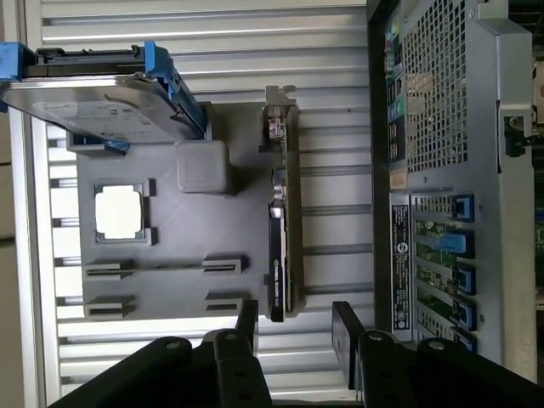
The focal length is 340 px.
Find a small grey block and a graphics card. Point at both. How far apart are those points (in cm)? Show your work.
Small grey block: at (201, 165), depth ~ 18.8 cm
Graphics card: at (280, 229), depth ~ 25.3 cm
Offset in the image plane ~ 6.1 cm
Depth offset = 25.3 - 18.8 = 6.5 cm
Distance = sqrt(offset in the image plane**2 + depth offset**2) = sqrt(6.1**2 + 6.5**2) = 8.9 cm
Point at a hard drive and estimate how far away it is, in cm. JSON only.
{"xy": [93, 90], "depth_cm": 18.5}
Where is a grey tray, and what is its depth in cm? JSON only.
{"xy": [178, 221], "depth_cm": 32.6}
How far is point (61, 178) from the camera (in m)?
0.331
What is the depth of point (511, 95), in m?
0.162
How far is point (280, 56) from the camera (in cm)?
33.2
